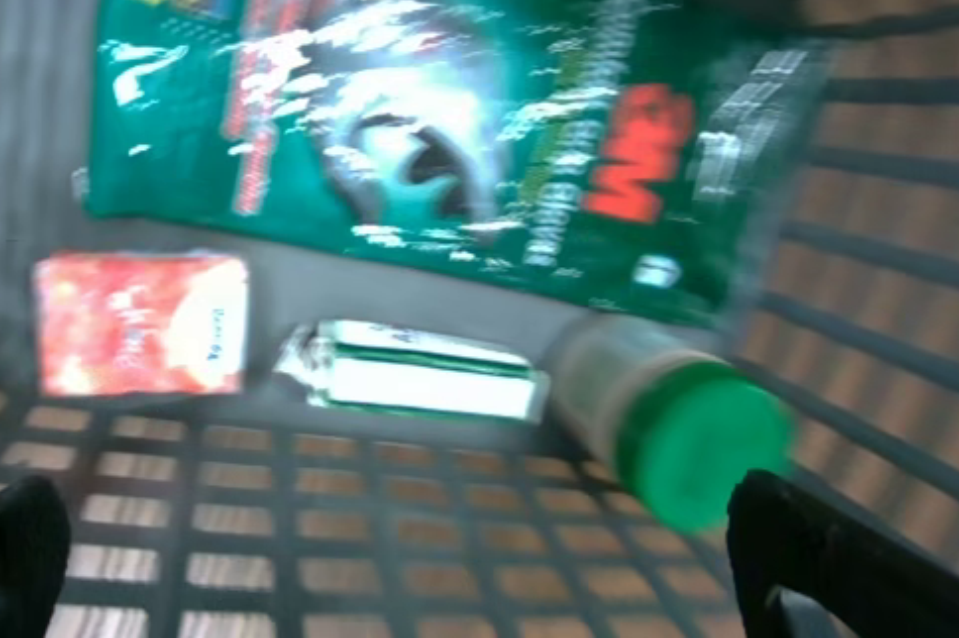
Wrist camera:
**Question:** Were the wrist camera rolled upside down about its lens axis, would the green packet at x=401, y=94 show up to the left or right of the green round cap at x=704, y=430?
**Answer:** right

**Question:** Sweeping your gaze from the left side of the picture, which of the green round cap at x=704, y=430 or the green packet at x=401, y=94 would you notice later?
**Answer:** the green round cap

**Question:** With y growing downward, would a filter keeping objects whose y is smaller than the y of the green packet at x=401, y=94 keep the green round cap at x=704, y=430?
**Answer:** no

